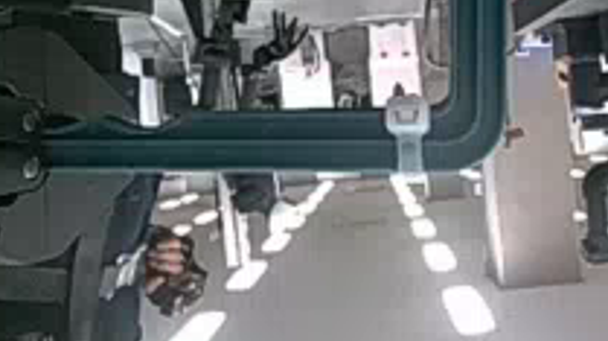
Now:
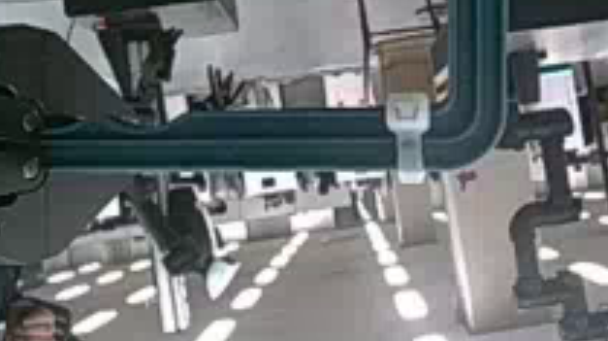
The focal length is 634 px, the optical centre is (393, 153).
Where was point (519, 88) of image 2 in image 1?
[607, 47]
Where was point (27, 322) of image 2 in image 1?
[161, 246]
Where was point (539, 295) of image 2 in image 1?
out of view
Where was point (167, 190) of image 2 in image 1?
hidden
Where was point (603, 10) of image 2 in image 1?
out of view
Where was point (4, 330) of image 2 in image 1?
[143, 251]
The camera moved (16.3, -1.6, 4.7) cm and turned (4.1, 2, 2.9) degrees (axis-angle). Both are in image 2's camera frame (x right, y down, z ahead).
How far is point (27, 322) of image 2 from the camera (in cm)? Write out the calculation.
In image 1: (161, 246)
Lens distortion: small
Corrected for the turn = (161, 246) rotated by (-4.1, -2, -2.9) degrees = (138, 307)
Parallax in x = 138 - 27 = 111 px
Pixels from centre = 138 - 393 = -255 px
Depth = (focal length * move right - pixels from centre * move ahead) / parallax = (634 * 16.3 - (-255) * 4.7) / 111 = (10334.2 - (-1198.5)) / 111 = 11532.7 / 111 = 103.9 cm
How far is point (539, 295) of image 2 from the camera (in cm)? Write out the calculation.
In image 1: out of view, so can't triangulate
Estimated depth ≈ 172.2 cm
